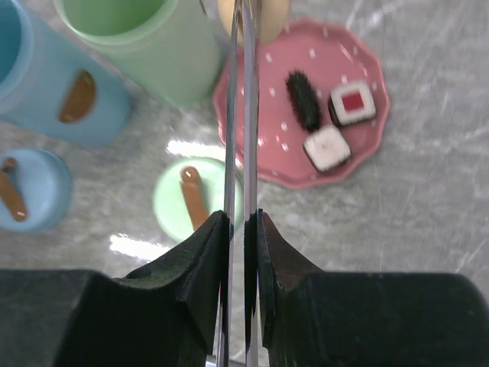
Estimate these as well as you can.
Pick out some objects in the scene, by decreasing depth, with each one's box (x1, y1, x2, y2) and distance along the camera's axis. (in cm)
- blue canister: [0, 148, 72, 233], 36.7 cm
- pink plate: [213, 20, 390, 189], 35.4 cm
- green round lid: [154, 158, 243, 242], 34.4 cm
- black sushi toy: [286, 70, 322, 133], 32.9 cm
- white sushi toy: [303, 125, 351, 172], 32.3 cm
- white sushi toy: [328, 81, 376, 128], 32.2 cm
- blue canister: [0, 0, 131, 148], 26.2 cm
- green canister: [54, 0, 222, 107], 25.6 cm

